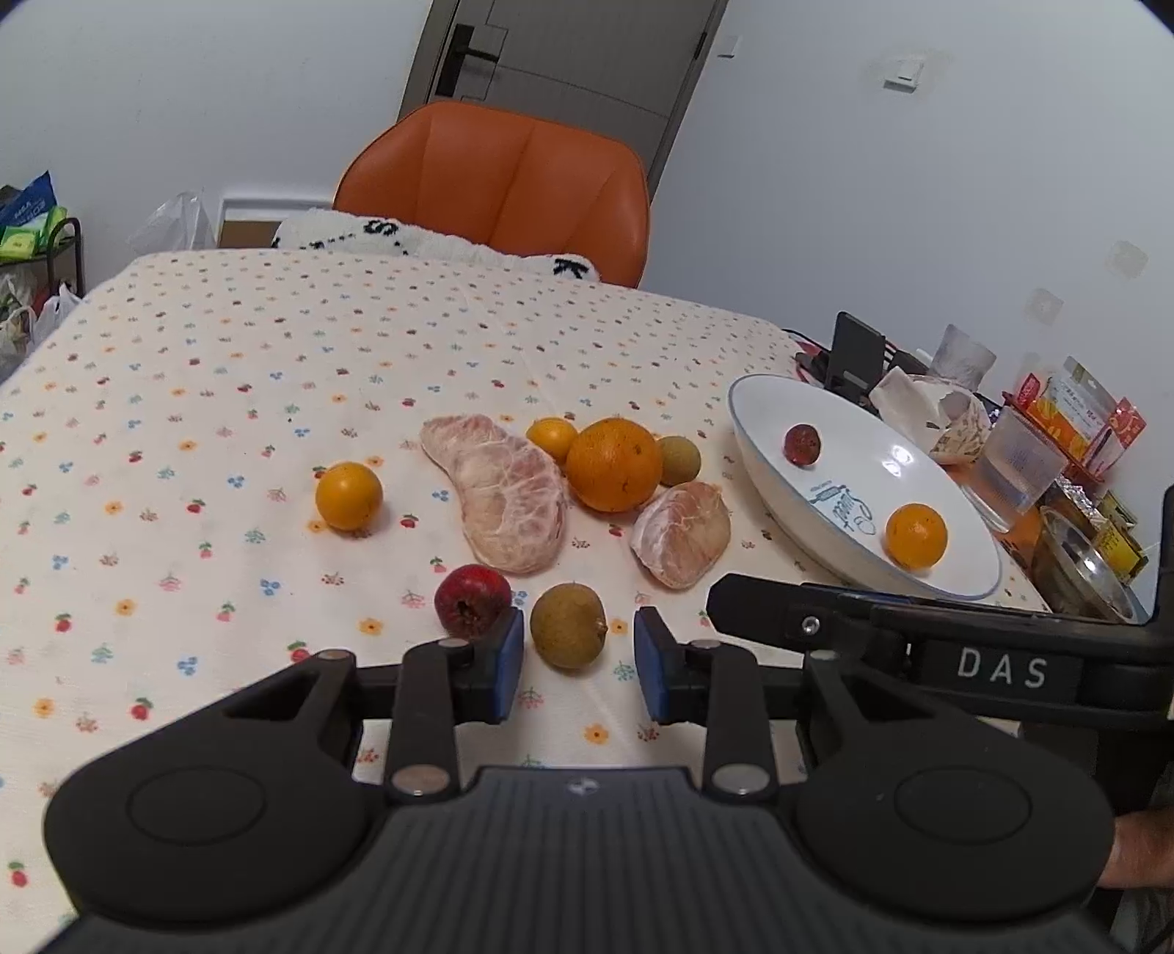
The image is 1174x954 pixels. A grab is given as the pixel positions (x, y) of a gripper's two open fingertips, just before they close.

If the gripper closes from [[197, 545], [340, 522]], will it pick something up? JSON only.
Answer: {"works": false, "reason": "finger_hits_object"}

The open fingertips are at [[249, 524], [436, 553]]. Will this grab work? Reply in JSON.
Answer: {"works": false, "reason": "slips"}

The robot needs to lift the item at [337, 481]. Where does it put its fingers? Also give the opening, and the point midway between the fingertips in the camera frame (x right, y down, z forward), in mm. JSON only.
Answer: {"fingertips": [[265, 492], [440, 524]], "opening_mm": 71, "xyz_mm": [-88, 7, 193]}

